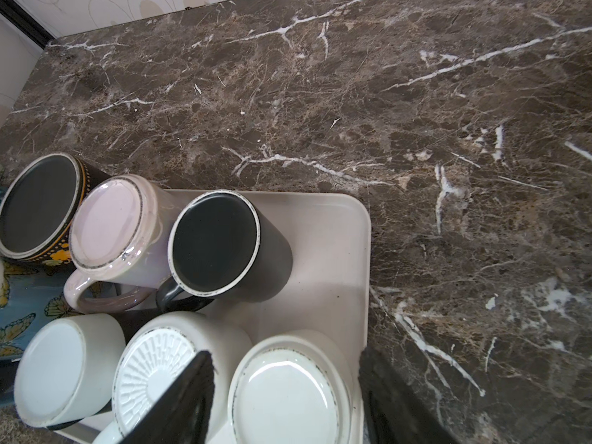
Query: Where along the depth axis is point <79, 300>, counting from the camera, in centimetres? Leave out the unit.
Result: 20.6
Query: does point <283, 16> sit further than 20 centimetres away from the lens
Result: Yes.
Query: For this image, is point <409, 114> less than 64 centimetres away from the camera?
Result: Yes.
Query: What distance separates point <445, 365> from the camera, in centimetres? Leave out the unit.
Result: 21.5
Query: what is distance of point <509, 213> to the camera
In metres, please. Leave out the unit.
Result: 0.239
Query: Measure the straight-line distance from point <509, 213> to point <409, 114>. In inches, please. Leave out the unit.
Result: 5.5
